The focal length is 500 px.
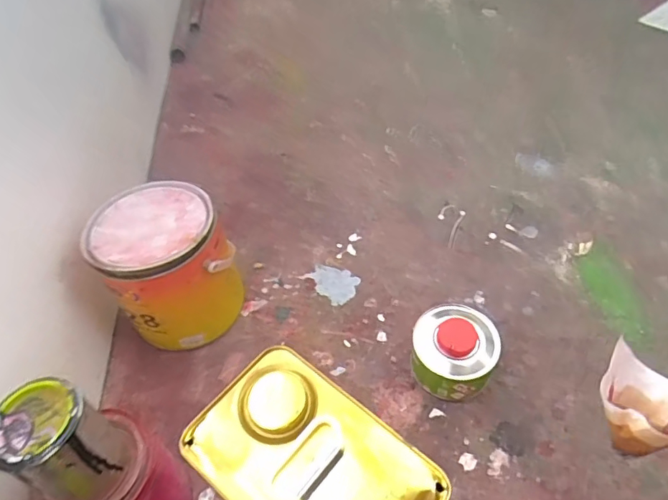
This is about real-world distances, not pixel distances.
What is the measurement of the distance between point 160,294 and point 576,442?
512 millimetres

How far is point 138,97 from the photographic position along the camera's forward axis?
0.923 metres

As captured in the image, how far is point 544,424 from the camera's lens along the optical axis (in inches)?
23.13

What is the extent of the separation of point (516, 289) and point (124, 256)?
52.4 centimetres

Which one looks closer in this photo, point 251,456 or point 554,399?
point 251,456

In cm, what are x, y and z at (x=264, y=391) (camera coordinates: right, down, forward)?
(-5.2, 10.5, 37.0)

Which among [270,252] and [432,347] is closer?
[432,347]

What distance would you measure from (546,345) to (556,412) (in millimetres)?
88

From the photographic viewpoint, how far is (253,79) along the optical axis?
3.743 ft

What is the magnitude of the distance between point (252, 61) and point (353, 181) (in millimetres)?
521

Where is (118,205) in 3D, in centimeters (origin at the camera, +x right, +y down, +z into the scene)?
(-27.8, -5.7, 64.4)

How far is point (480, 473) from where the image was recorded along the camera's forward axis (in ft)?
1.831

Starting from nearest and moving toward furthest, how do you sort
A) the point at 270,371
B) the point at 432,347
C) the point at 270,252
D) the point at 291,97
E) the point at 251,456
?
the point at 251,456
the point at 270,371
the point at 432,347
the point at 270,252
the point at 291,97

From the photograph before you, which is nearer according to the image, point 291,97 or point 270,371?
point 270,371

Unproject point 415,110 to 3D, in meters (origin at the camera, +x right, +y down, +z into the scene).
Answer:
(0.166, -0.286, 1.022)

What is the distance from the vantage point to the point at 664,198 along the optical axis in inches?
31.26

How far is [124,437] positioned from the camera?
1.565 ft

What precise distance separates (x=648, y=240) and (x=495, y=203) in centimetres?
22.4

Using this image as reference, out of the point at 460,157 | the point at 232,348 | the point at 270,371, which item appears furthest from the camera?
the point at 460,157

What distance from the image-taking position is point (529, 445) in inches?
22.56

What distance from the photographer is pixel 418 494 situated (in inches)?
12.63

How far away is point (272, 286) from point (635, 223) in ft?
1.835

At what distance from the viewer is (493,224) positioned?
784 mm
